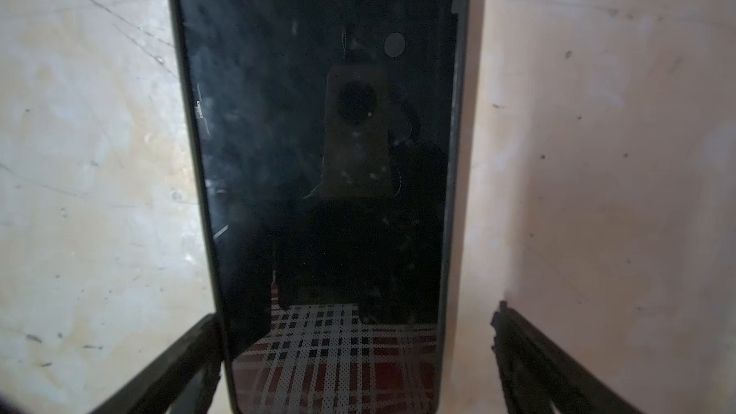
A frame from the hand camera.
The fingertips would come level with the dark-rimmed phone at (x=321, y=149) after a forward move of 1.7 centimetres.
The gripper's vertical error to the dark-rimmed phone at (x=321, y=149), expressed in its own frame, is 5.7 centimetres up.
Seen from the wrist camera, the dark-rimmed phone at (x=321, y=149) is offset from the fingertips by 1.0 centimetres left.
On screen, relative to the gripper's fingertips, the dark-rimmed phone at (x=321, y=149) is higher.
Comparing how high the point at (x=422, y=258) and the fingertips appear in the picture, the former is higher.
